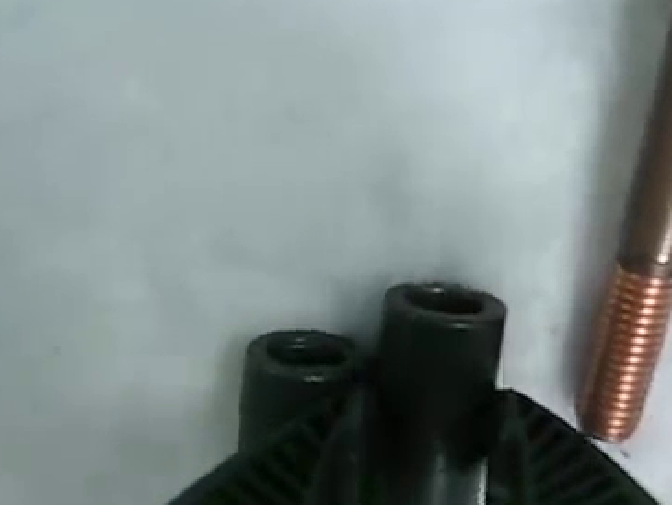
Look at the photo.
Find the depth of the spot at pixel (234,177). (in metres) Estimated at 0.12 metres.
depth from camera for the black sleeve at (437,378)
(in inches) Maybe 5 inches.
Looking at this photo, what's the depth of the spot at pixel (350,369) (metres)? Looks like 0.12 metres.
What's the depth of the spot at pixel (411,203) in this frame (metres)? Looks like 0.12 metres.
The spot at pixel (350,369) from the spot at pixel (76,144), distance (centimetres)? They're about 5 centimetres apart.
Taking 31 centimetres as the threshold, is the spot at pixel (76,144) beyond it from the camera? No
